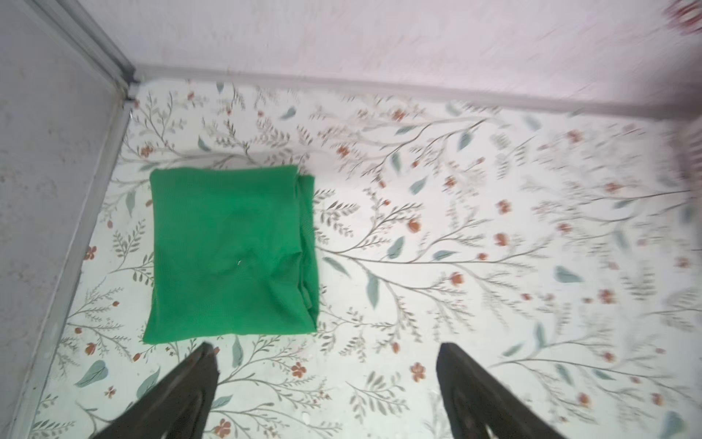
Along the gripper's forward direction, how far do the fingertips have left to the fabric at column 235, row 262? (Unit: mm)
It's 155 mm.
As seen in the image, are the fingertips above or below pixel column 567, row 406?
In the image, the fingertips are above pixel column 567, row 406.
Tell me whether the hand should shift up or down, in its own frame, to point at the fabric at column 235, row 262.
Shift down.
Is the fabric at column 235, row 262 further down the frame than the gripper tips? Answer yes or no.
No.
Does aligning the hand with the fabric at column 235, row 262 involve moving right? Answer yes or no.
no
